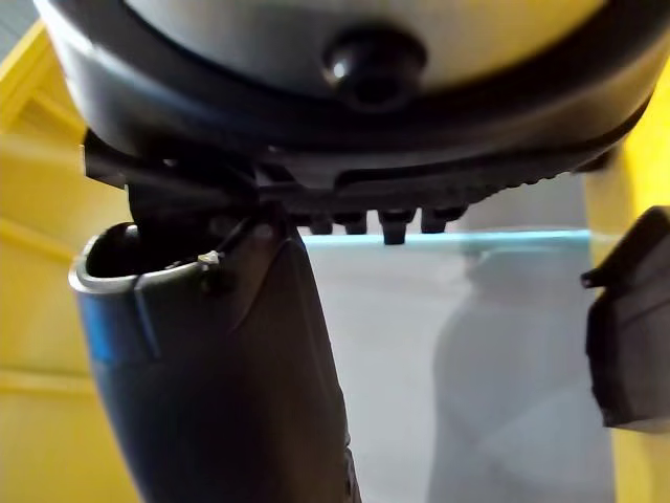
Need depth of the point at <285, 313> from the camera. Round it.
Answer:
6 centimeters.
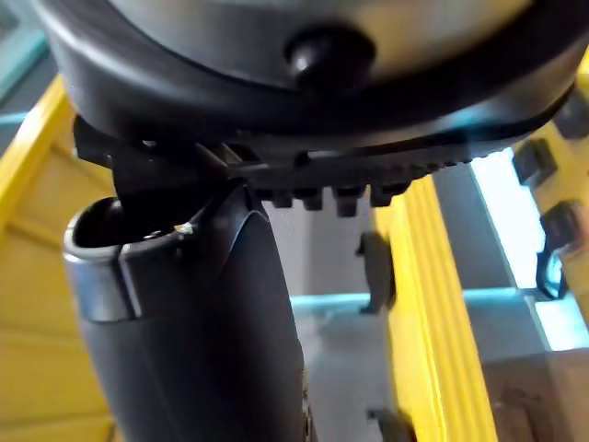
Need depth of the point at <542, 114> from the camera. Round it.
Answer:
6 centimeters.
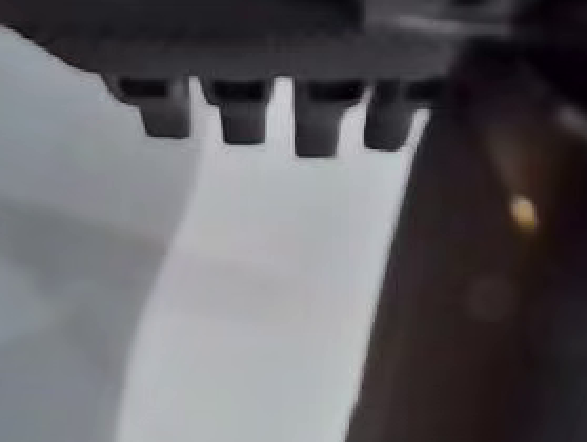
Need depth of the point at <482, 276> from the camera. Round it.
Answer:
5 centimeters.
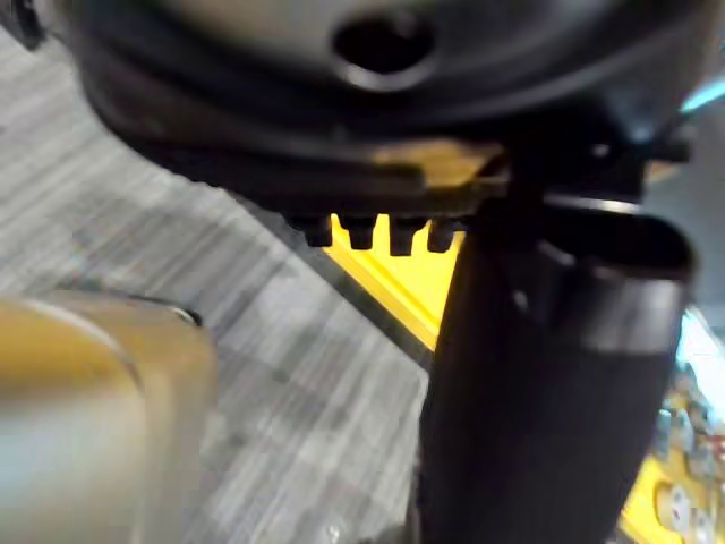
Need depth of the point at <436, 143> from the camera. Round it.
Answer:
7 centimeters.
